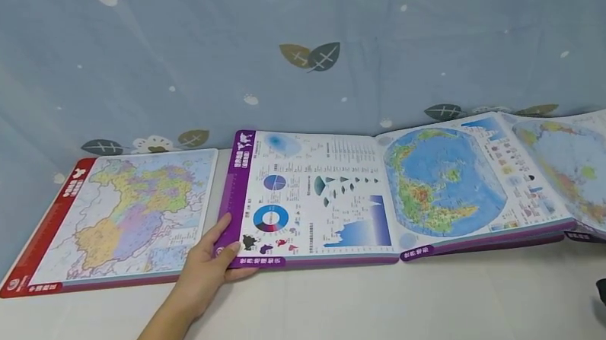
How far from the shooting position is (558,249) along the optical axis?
0.452 metres

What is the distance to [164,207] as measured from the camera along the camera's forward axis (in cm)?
59.2

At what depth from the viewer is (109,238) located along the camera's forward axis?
0.558 metres

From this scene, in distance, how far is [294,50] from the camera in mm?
517

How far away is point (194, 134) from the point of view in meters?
0.665

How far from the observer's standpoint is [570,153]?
54.2 centimetres

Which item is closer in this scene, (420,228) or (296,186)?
(420,228)

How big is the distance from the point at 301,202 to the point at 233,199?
10.2 centimetres

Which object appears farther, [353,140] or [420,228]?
[353,140]

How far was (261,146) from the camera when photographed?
632 mm

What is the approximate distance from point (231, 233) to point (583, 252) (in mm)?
483

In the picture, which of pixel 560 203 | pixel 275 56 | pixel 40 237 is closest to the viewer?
pixel 560 203

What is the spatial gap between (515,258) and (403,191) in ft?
0.602

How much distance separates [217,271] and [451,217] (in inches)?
12.60

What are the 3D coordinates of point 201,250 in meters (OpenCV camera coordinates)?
(-0.127, 0.112, 0.460)

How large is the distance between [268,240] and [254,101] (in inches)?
10.10

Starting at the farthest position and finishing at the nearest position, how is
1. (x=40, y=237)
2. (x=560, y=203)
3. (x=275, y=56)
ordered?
(x=40, y=237) → (x=275, y=56) → (x=560, y=203)

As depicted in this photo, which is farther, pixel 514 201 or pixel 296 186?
pixel 296 186

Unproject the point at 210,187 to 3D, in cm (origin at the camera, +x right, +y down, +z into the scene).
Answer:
(-15.4, 3.3, 61.0)

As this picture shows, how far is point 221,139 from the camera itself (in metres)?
0.673

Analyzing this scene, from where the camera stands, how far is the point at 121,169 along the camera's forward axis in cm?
66.7

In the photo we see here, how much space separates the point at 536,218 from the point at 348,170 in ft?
0.939

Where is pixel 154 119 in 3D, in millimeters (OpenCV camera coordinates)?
(-253, -96, 632)
